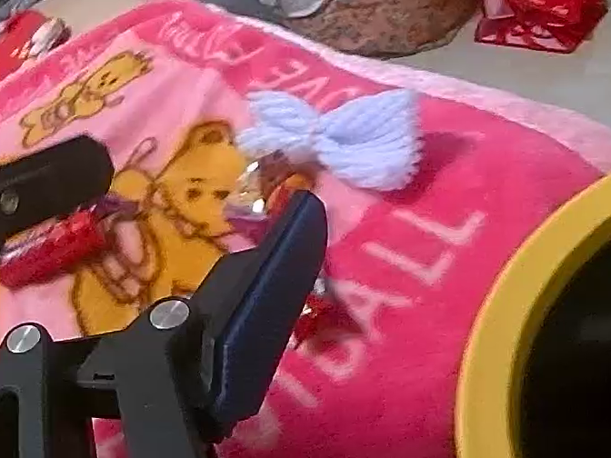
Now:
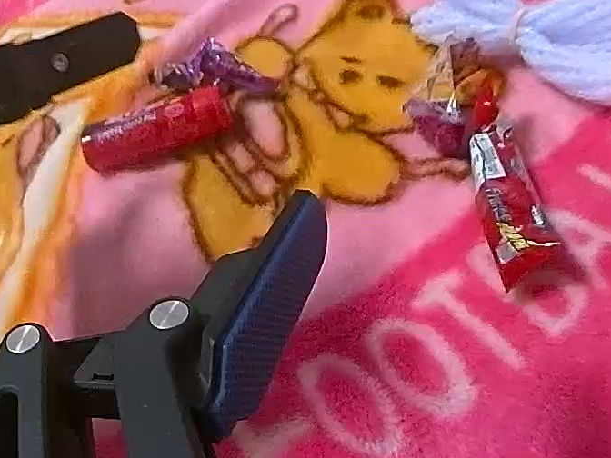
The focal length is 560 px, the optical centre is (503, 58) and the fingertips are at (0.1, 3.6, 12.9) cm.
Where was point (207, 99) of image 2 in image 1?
[83, 222]
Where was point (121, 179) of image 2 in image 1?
[26, 292]
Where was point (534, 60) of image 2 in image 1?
[326, 161]
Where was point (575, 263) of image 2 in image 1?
[353, 322]
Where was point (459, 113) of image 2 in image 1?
[264, 212]
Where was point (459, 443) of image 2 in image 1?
out of view
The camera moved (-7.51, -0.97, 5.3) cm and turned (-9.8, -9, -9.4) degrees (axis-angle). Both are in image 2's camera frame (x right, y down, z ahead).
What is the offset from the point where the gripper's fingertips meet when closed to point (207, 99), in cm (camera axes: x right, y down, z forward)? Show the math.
Match in image 1: (83, 222)
Lens distortion: too large to triangulate
Estimated depth ≈ 27.1 cm
Right of the camera ≈ -15.9 cm
Down from the camera ≈ 2.2 cm
From the fingertips = (right, down, depth) - fingertips = (-15.9, 2.2, 27.1) - (0.1, 3.6, 12.9) = (-16.0, -1.4, 14.2) cm
If I closed now, would that point be between the fingertips? no
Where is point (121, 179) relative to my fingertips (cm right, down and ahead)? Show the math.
Match in image 1: (26, 292)
Lens distortion: too large to triangulate
Estimated depth ≈ 25.1 cm
Right of the camera ≈ -21.1 cm
Down from the camera ≈ 6.7 cm
From the fingertips = (right, down, depth) - fingertips = (-21.1, 6.7, 25.1) - (0.1, 3.6, 12.9) = (-21.2, 3.1, 12.2) cm
If I closed now, would that point be between the fingertips? no
